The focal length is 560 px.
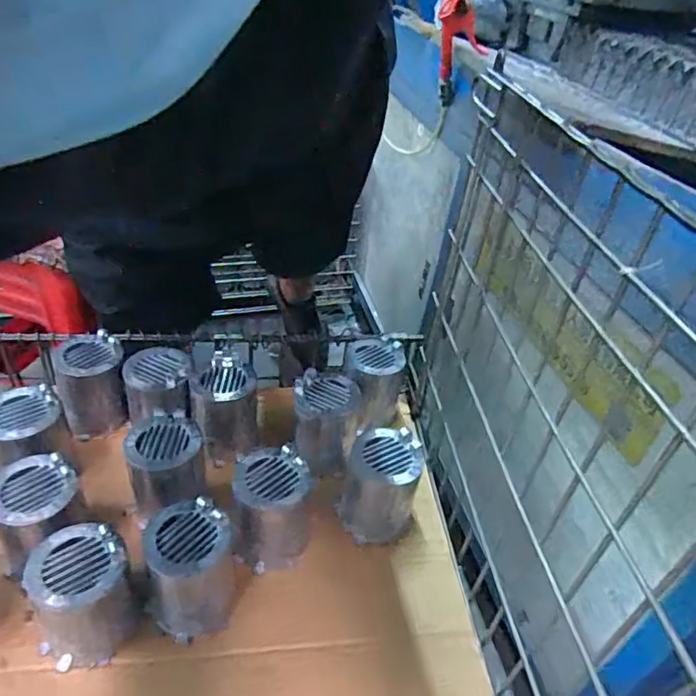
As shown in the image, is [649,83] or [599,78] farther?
[599,78]

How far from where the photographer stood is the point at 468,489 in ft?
2.132

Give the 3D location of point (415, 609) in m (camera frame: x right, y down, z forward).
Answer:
(0.076, 0.294, 0.625)

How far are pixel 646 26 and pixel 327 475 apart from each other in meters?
0.781

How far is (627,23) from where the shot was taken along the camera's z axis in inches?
31.99

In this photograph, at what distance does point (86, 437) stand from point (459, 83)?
805mm

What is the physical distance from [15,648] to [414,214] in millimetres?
983

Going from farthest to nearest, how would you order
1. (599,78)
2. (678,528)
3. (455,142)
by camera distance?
(455,142)
(599,78)
(678,528)

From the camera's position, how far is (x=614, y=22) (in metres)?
0.826

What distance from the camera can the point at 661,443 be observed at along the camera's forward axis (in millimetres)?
574

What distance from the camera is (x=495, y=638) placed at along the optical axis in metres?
0.620

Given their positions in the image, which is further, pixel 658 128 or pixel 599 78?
pixel 599 78

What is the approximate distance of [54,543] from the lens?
533 mm

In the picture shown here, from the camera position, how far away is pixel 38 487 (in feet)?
1.888

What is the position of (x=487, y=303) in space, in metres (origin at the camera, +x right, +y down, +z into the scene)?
(0.154, -0.049, 0.611)

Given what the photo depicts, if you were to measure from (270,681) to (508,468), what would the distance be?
0.319 m

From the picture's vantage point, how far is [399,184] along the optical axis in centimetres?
128.9

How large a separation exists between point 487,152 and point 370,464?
1.242ft

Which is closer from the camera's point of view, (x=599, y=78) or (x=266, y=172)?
(x=266, y=172)

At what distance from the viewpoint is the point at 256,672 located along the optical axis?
1.828 feet

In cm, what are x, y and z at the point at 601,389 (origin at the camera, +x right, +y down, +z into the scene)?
(29.7, 4.9, 64.9)

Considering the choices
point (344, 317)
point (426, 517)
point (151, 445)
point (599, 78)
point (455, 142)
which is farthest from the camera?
point (344, 317)

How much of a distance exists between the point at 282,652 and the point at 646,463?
0.434 m
